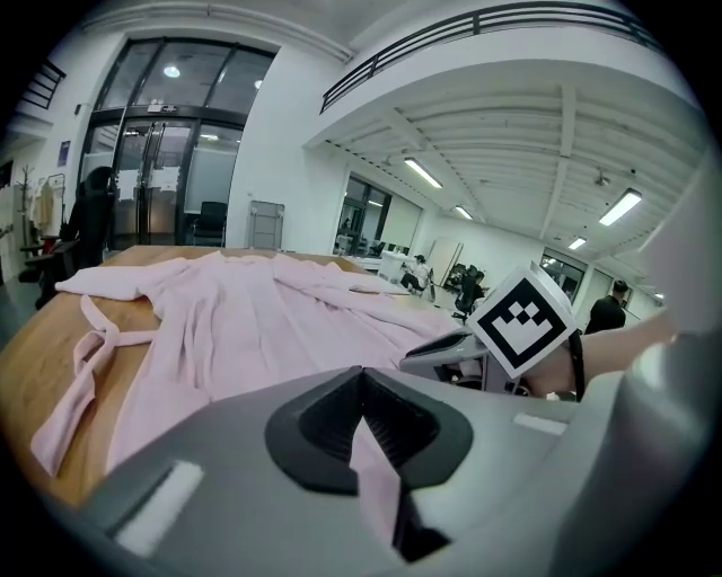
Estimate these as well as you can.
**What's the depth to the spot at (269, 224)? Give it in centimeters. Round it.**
~301 cm

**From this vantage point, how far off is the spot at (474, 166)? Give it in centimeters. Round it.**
~228 cm

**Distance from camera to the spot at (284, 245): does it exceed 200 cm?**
yep

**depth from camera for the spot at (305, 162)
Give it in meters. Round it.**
~2.98 m

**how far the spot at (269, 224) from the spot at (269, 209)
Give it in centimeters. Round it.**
~31 cm

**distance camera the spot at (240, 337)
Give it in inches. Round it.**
~8 in

